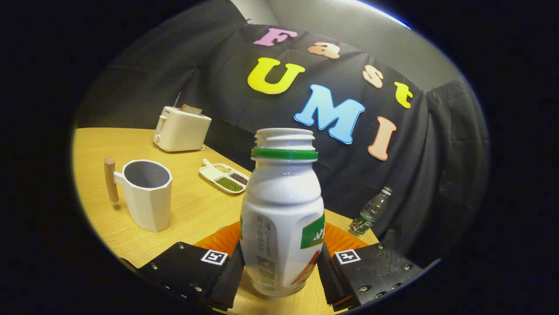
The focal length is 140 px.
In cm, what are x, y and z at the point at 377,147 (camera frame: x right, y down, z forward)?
(55.2, -10.4, 70.0)

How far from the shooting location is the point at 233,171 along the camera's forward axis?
473 mm

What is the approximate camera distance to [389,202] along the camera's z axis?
669 mm

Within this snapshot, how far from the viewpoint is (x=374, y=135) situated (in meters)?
0.70

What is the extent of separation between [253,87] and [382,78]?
91.7 centimetres

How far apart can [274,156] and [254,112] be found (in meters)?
0.77

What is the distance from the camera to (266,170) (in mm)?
79

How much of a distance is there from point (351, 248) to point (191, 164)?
51.0 centimetres

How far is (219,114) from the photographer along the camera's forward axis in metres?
0.78

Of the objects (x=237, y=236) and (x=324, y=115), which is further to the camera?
(x=324, y=115)

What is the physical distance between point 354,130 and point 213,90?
93.9 cm

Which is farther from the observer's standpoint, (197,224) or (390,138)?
(390,138)

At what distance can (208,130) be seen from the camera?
795 millimetres

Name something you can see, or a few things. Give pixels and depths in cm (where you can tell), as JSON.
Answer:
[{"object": "cream toaster", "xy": [181, 129], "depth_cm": 42.2}, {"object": "orange ribbed coaster", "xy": [218, 240], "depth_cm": 8.8}, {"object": "wooden table", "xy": [109, 144]}, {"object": "white juice bottle", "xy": [281, 206], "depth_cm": 7.3}, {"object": "white faceted cup", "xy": [146, 199]}, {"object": "clear plastic bottle", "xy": [370, 212]}]

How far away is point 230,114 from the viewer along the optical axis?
771 mm

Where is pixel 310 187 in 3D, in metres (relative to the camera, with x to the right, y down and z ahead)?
(0.016, 0.016, 0.080)

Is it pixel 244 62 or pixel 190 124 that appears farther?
pixel 244 62

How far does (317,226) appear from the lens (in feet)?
0.26
